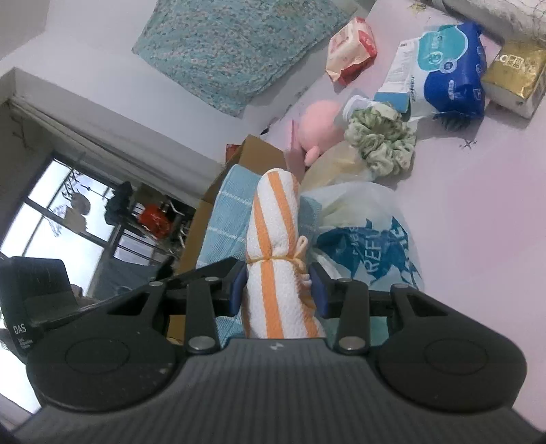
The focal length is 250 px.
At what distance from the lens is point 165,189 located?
5.655ft

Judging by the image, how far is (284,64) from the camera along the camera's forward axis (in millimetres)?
1566

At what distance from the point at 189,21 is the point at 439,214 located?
189.2 centimetres

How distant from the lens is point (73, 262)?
199.4 cm

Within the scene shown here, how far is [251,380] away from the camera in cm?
4.6

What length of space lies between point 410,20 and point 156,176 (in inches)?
67.28

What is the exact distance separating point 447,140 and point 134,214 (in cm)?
282.9

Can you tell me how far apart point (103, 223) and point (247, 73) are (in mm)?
2177

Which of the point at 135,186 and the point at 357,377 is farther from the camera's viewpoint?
the point at 135,186

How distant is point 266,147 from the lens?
0.464m

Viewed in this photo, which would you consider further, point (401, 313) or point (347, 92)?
point (347, 92)

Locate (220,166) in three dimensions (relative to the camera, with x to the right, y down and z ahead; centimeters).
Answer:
(-37.5, -28.2, 165.2)

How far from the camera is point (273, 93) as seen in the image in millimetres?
1778

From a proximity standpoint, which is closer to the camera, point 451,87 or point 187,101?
point 451,87

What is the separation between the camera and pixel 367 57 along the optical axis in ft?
1.222

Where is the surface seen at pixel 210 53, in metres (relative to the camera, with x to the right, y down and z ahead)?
(-0.472, -1.106, 1.528)

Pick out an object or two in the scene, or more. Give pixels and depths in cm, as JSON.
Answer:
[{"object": "striped roll", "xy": [273, 246], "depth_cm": 12.4}]

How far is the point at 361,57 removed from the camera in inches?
14.72
